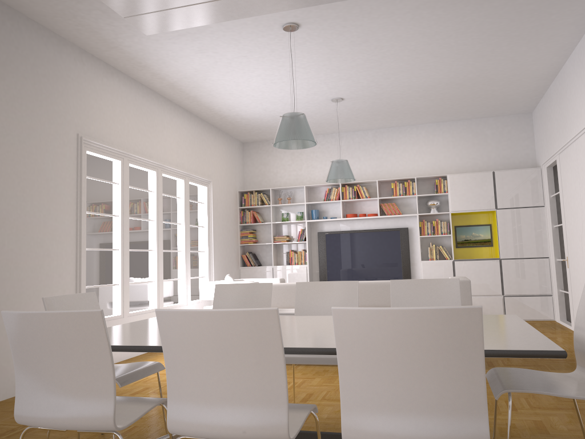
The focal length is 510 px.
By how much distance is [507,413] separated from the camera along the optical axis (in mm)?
3456

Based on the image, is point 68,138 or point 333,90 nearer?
point 68,138

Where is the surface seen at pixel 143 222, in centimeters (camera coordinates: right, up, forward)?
(-195, -17, 663)

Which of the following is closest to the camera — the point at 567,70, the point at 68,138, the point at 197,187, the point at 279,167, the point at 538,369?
the point at 538,369

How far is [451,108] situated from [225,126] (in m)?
3.85

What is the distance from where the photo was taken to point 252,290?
12.9 ft

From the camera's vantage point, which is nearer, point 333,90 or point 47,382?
point 47,382

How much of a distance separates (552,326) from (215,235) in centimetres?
544

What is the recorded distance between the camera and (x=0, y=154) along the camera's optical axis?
4.44 metres

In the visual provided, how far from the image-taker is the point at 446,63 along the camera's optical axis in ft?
21.0

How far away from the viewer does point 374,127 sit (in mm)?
9407

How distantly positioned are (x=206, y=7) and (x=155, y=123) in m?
2.85

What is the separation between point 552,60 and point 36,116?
19.8 ft

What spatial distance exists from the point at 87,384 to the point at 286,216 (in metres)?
7.80

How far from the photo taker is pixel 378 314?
5.28 feet

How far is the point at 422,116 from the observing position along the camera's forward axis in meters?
8.76

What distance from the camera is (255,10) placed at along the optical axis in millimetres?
4526

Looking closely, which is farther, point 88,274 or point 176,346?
point 88,274

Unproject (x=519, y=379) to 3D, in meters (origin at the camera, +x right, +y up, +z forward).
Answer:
(1.08, -0.81, 2.41)

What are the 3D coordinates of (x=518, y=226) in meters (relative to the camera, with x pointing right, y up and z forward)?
(3.72, -0.29, 8.33)

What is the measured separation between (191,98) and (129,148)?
145 cm

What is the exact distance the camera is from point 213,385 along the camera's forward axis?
183cm

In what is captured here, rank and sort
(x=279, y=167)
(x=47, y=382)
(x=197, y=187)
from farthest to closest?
(x=279, y=167)
(x=197, y=187)
(x=47, y=382)
